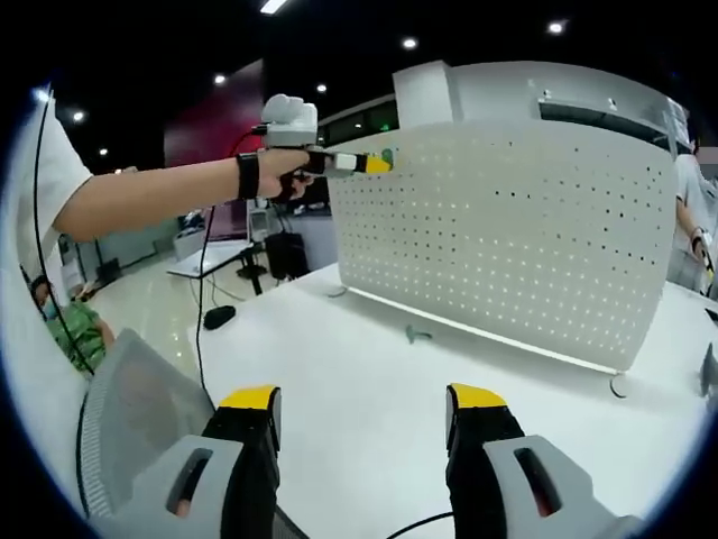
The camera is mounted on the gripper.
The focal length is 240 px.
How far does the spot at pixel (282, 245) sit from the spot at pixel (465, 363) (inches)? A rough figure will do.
Estimated: 104 in.
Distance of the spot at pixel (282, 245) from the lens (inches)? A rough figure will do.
Around 105 in.
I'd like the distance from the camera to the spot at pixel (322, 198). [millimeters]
I'd estimate 3020 mm.
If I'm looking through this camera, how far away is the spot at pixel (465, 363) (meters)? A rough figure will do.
Depth: 0.34 m.
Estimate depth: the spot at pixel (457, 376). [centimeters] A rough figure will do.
That's 32 cm.
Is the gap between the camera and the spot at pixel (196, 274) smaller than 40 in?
Yep
